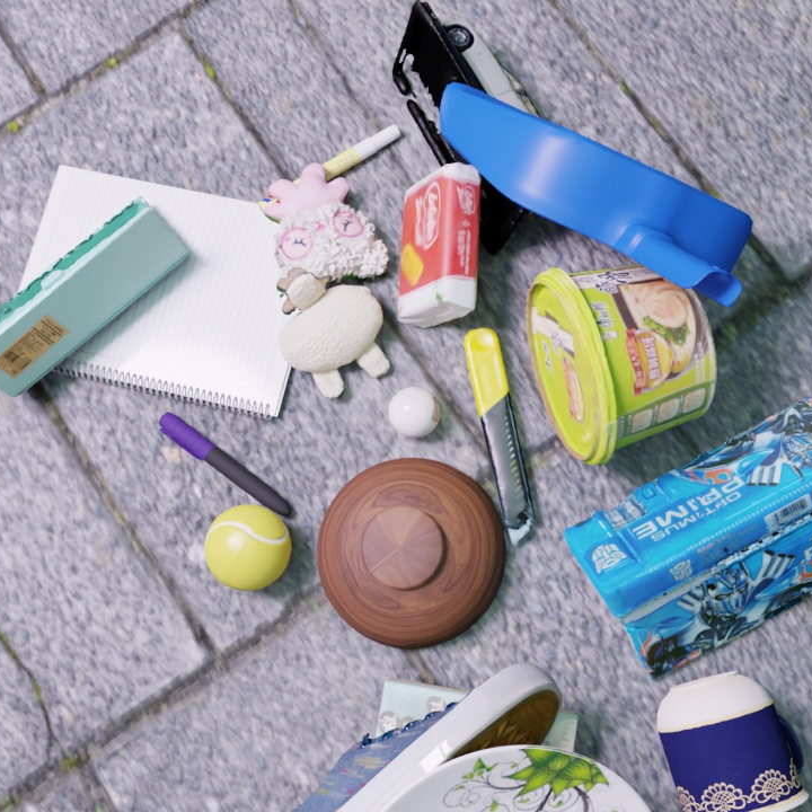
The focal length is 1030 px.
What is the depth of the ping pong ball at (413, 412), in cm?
80.7
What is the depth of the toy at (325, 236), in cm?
83.5
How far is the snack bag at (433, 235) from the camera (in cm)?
81.2
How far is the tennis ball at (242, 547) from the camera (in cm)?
78.8
